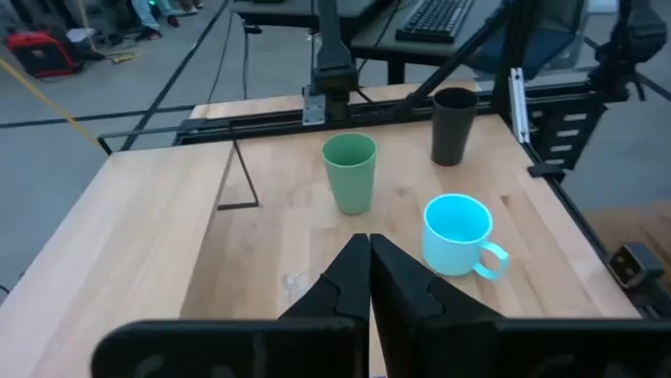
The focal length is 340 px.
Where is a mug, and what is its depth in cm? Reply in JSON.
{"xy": [457, 216], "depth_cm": 48.5}
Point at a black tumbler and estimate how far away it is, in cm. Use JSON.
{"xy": [455, 100], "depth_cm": 60.6}
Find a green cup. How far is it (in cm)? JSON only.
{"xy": [348, 148], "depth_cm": 55.7}
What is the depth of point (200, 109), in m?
0.899
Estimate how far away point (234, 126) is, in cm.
79.8
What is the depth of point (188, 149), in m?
0.518
